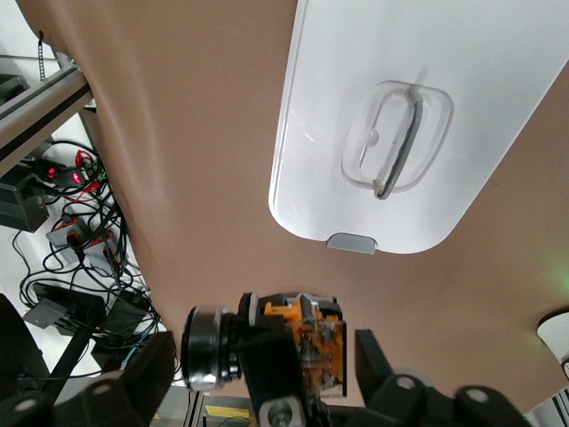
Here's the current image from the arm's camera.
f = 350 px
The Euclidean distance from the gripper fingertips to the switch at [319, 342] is three centimetres.
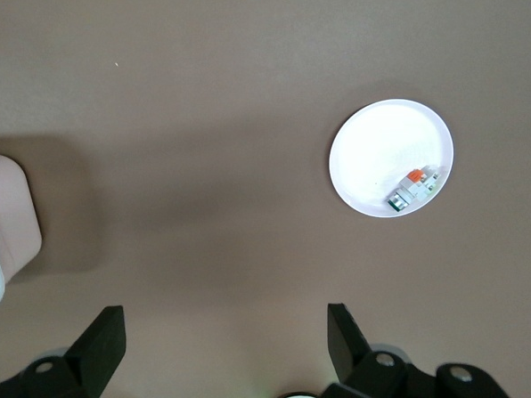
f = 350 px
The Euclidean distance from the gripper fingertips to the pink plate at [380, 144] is forty-four centimetres.
